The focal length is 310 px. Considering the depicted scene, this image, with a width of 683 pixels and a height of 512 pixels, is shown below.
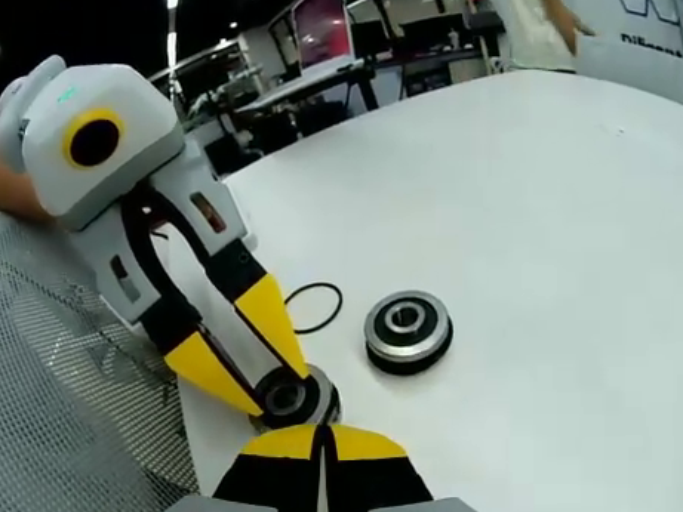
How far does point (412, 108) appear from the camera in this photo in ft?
1.749

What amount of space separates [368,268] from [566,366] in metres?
0.140

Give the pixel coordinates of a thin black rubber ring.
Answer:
[314,308]

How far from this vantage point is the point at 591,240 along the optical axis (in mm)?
163

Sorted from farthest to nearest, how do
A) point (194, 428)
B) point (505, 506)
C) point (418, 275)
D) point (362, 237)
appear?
point (362, 237) > point (418, 275) > point (194, 428) > point (505, 506)

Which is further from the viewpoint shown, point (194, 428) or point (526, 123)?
point (526, 123)

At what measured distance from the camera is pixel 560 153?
258mm

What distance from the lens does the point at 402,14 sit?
2.606 metres

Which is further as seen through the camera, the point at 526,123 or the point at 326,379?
the point at 526,123

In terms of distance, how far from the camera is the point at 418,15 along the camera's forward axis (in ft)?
8.255

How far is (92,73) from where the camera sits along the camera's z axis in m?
0.083

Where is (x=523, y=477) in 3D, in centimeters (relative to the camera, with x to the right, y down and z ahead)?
(7.4, 8.5, 8.5)

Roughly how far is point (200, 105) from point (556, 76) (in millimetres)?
2943

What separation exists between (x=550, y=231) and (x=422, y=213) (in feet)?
0.335

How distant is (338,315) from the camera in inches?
7.35

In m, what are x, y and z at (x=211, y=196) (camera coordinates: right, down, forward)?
(-0.062, -0.029, 0.139)

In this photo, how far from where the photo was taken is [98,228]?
4.80 inches

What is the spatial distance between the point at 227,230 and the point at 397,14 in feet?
12.081
